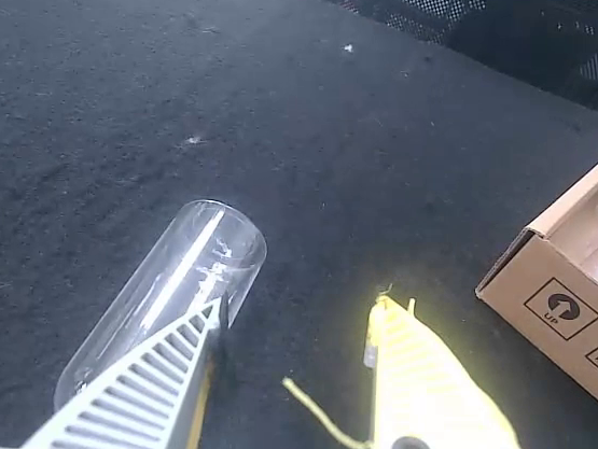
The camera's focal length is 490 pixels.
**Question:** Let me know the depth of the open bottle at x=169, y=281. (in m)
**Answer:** 0.203

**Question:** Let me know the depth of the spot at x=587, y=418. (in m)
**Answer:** 0.214

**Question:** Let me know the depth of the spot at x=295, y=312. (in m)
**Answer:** 0.215

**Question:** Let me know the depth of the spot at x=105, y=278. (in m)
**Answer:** 0.206

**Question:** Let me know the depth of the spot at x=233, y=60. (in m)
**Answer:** 0.317

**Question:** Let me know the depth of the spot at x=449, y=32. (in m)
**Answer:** 0.585

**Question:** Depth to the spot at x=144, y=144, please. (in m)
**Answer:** 0.256

